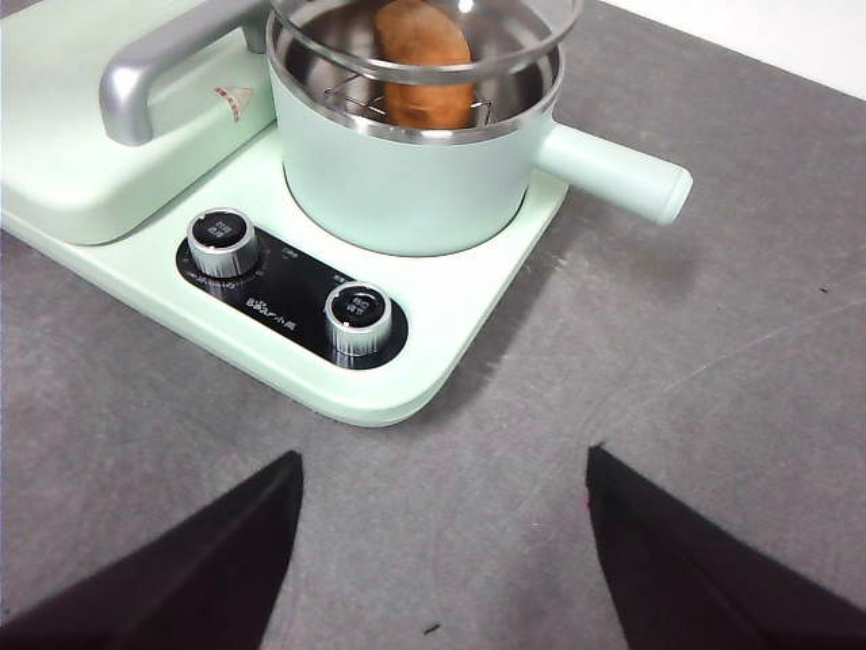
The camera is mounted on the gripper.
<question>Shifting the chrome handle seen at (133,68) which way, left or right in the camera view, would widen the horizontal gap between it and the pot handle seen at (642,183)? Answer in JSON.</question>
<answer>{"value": "left"}</answer>
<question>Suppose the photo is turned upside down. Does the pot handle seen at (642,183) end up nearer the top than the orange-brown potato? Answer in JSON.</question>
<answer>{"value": "yes"}</answer>
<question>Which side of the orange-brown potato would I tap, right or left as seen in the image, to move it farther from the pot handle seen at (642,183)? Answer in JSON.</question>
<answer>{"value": "right"}</answer>
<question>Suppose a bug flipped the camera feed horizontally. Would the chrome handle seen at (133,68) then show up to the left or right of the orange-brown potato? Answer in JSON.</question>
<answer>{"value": "right"}</answer>
